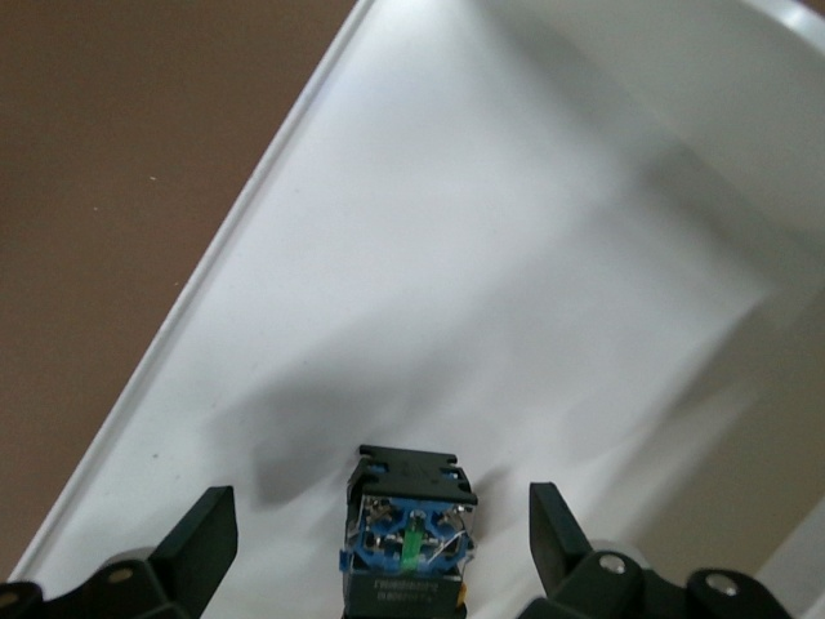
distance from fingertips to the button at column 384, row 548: 1.0 in
